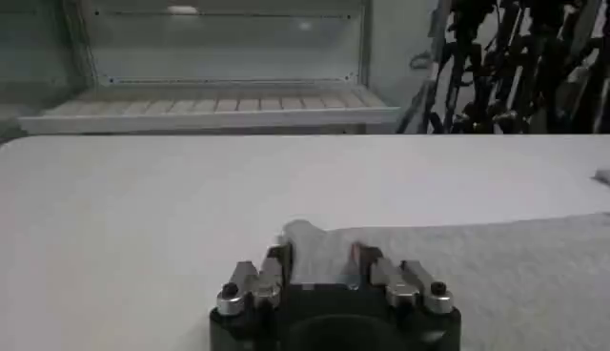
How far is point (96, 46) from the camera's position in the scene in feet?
3.27

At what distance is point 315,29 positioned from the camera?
1074 millimetres

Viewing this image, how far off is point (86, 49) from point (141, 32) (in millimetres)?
179

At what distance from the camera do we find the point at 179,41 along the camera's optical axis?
1029mm

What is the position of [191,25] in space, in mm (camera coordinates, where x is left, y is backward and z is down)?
(371, -1010, -498)

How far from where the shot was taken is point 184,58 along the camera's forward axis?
3.427ft

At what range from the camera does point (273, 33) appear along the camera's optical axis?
1060 mm

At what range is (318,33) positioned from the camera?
108.1 cm

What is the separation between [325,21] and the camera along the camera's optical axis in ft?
3.50

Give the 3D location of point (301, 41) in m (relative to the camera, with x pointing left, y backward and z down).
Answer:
(0.015, -1.084, -0.477)

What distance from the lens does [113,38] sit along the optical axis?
3.259 feet
